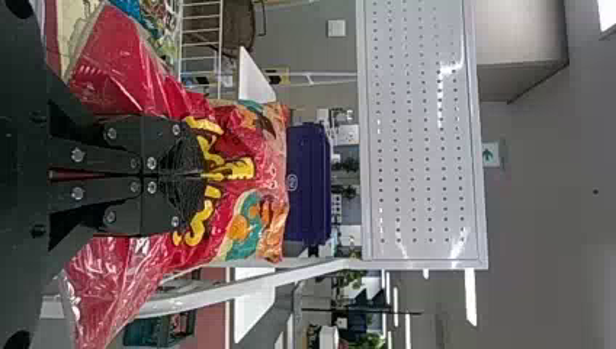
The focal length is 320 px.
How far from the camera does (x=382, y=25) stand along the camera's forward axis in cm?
53.5

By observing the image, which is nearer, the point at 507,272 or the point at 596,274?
the point at 596,274

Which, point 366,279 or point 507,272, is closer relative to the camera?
point 507,272

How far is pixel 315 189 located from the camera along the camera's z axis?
1.37m

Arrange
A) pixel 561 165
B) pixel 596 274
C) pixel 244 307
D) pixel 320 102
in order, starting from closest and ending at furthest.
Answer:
pixel 244 307 < pixel 596 274 < pixel 561 165 < pixel 320 102

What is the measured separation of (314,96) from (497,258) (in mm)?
2313

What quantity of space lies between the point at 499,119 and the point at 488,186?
0.64 metres

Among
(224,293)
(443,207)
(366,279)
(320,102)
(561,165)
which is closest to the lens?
(224,293)

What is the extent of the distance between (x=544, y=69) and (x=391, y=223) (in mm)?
2374

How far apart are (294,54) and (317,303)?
276.74 inches

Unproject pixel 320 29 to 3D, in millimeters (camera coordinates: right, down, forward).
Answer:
(56, -1059, 2325)

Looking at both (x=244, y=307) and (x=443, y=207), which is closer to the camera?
(x=443, y=207)

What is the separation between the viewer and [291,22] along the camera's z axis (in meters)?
2.37

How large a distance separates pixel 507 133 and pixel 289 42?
2095 mm

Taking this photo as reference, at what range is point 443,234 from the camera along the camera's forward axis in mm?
489

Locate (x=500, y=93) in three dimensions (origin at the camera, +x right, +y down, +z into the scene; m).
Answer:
(1.579, -0.667, 2.633)

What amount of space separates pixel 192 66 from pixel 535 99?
8.383 feet

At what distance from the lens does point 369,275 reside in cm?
822.6

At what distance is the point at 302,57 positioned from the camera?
2.33m

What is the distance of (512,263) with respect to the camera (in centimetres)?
275.8

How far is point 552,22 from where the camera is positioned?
2.08 meters

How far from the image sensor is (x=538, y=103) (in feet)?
7.84

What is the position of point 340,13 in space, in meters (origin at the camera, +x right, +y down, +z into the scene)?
(0.206, -1.173, 2.313)
